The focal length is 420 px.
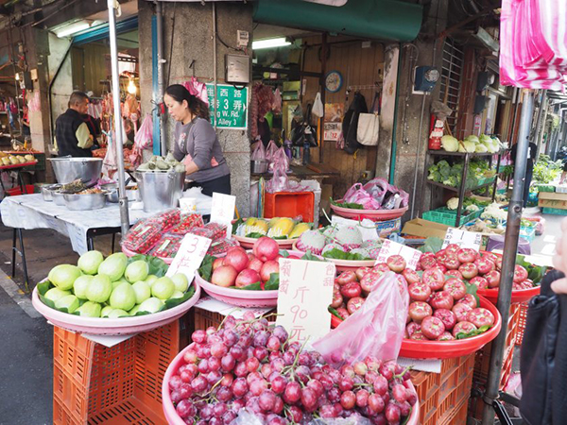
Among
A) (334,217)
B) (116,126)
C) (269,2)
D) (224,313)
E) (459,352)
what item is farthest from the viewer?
(269,2)

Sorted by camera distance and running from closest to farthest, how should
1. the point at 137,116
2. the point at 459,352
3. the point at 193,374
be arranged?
the point at 193,374 → the point at 459,352 → the point at 137,116

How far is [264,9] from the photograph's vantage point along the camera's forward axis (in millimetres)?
4848

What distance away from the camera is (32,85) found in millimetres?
8844

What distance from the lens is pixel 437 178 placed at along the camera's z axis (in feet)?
22.7

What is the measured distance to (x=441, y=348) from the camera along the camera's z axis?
1.59m

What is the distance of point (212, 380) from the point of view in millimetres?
1297

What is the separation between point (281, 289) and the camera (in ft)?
5.57

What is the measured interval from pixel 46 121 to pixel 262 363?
30.4ft

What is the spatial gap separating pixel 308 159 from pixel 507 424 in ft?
19.3

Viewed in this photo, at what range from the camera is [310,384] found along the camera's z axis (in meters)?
1.20

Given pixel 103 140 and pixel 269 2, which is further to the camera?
pixel 103 140

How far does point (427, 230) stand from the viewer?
527 centimetres

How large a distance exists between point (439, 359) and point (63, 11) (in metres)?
8.40

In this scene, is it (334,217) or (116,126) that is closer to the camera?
(116,126)

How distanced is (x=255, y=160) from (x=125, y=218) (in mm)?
3483

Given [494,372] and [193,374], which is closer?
[193,374]

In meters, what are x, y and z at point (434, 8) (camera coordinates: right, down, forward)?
(2.37, -3.21, 6.54)

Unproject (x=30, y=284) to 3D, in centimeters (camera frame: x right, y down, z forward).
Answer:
(-277, 79, 456)

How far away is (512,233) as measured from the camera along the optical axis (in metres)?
1.88

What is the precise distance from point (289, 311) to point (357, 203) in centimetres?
310

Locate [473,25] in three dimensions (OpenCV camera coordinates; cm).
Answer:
(314, -307, 684)

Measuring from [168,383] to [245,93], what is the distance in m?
4.32
